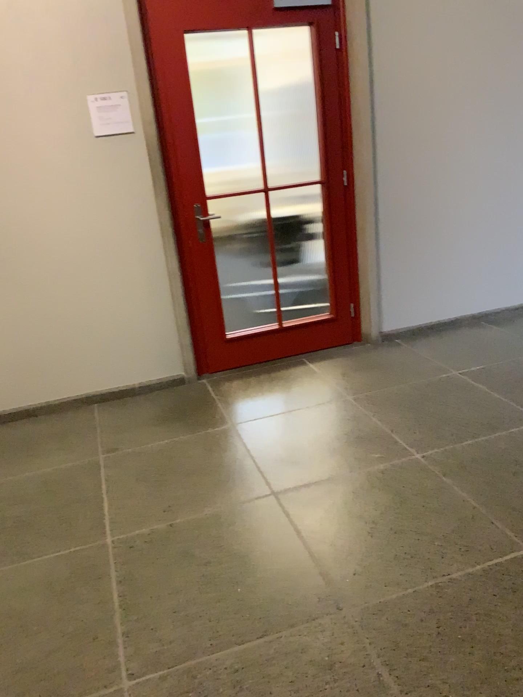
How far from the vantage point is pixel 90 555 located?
2141mm

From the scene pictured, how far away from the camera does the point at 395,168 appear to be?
3703 mm

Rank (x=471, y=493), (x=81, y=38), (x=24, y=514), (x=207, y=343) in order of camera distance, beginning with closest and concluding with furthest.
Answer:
(x=471, y=493) → (x=24, y=514) → (x=81, y=38) → (x=207, y=343)

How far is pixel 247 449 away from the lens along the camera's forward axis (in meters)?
2.80

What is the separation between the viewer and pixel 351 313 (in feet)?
13.0

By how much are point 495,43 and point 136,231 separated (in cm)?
255

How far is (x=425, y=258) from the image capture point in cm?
395

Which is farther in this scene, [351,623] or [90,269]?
[90,269]

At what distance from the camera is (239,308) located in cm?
372

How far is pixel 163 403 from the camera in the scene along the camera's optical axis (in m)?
3.41

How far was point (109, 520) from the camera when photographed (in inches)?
92.0

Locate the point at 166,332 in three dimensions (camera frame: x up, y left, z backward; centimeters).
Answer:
(5, 58, -356)

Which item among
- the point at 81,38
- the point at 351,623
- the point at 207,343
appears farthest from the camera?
the point at 207,343

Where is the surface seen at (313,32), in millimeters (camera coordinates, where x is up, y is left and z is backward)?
(1780, -306, -3344)

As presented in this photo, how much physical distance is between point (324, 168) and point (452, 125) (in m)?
0.90

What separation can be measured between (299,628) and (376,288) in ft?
8.46

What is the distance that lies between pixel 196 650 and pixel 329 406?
1640 mm

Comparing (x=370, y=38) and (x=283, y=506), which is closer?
(x=283, y=506)

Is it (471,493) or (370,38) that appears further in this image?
(370,38)

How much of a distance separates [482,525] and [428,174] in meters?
2.46

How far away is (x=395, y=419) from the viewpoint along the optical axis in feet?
9.54

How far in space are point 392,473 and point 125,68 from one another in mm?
2452

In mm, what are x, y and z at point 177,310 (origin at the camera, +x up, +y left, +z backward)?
(185, 505, -3512)
